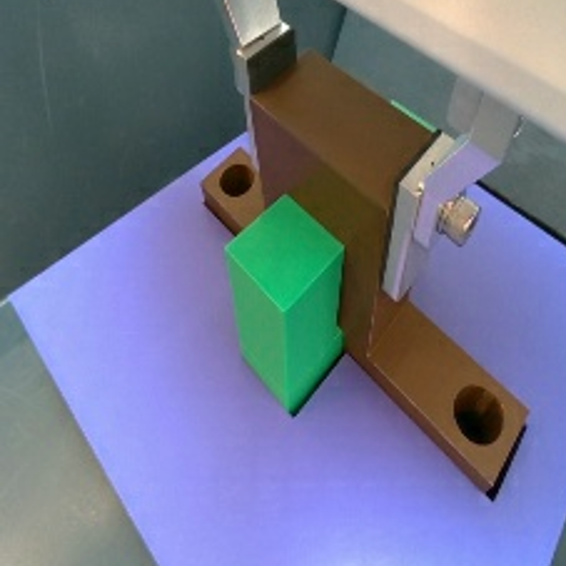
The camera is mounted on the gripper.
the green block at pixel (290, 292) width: 3.9 cm
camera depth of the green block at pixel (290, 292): 12.9 cm
